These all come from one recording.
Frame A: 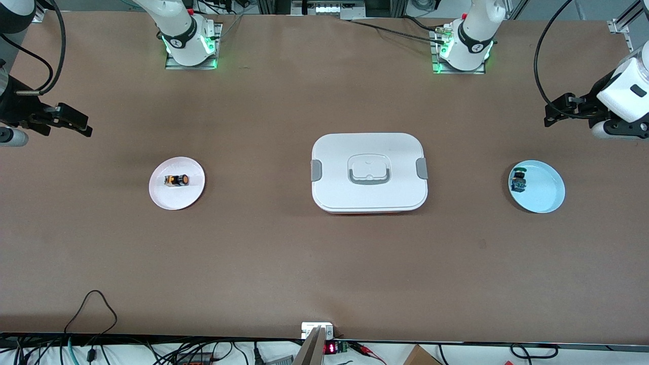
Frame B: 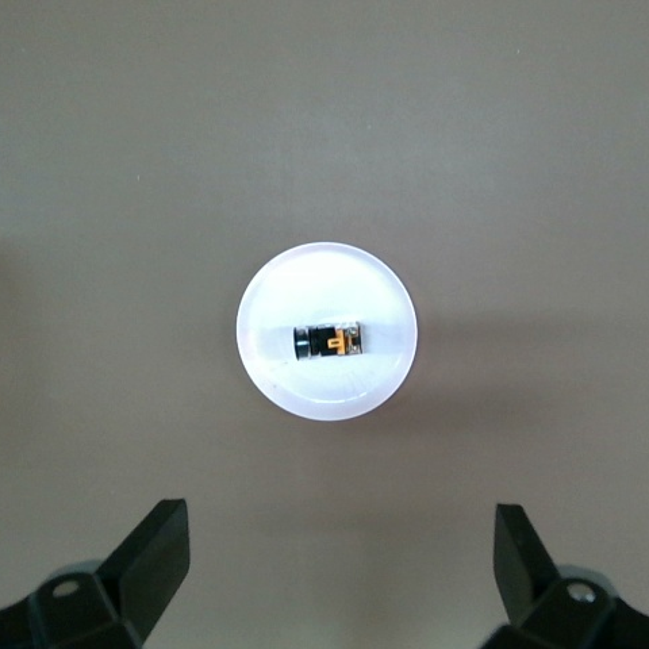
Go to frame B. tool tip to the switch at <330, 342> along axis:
357 mm
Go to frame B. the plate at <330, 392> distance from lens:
560 mm
